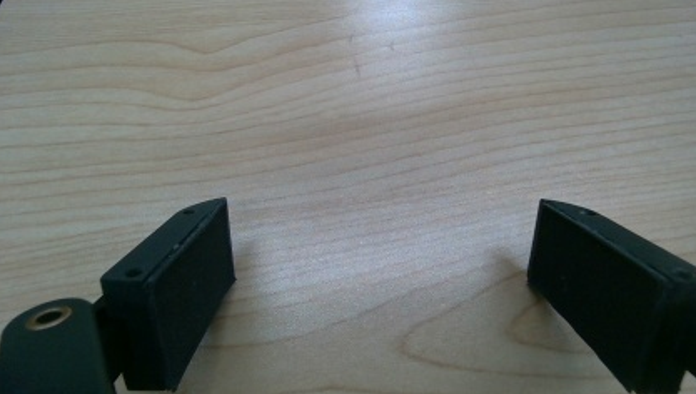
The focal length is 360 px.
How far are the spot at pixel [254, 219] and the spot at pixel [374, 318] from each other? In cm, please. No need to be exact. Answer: Around 5 cm.
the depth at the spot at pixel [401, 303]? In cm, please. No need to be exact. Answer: I'd estimate 10 cm.
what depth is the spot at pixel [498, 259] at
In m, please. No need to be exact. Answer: Roughly 0.10 m from the viewpoint.
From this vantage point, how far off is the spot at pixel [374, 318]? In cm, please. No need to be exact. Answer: Looks like 10 cm.
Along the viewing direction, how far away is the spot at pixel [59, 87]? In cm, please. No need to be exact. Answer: Maybe 14 cm.
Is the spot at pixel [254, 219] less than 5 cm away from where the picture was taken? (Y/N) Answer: N
